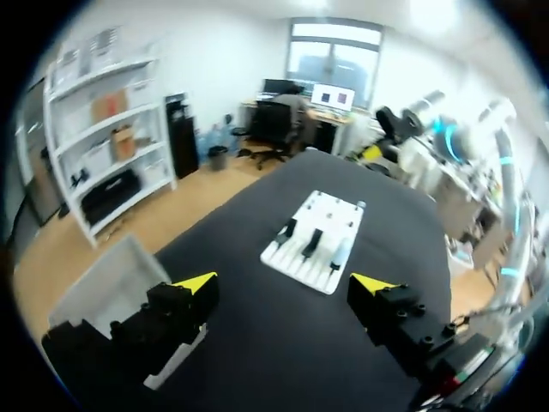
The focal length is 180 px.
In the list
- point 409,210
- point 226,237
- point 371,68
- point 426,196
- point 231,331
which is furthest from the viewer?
point 371,68

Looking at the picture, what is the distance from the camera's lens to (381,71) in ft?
5.859

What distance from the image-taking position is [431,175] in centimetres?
164.0

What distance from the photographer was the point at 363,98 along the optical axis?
7.367ft

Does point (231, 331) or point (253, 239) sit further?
point (253, 239)

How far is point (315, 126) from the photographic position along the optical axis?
2.127 meters

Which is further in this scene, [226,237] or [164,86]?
[164,86]

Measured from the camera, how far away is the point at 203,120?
78.05 inches

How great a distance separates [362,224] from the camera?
452mm

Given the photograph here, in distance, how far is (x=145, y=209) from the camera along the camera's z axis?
147.0 centimetres

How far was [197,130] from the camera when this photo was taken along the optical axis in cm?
197.6

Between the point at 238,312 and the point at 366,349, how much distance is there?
0.224 metres

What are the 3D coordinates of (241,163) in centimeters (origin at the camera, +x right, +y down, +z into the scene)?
(-54.5, -61.7, 230.6)

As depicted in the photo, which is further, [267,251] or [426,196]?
[426,196]

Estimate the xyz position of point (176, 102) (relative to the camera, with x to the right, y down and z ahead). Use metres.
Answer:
(-1.161, -1.174, 1.463)

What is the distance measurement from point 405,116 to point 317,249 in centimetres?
38.8

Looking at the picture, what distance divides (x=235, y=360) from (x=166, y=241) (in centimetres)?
135.7

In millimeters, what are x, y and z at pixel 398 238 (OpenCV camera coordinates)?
(319, 78, 420)

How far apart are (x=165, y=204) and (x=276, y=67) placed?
2865 mm

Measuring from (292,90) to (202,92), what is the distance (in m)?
1.224

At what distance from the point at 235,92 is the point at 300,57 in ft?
4.653

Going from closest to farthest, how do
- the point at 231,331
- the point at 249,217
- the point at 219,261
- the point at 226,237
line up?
1. the point at 231,331
2. the point at 219,261
3. the point at 226,237
4. the point at 249,217

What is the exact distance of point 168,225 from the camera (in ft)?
4.462
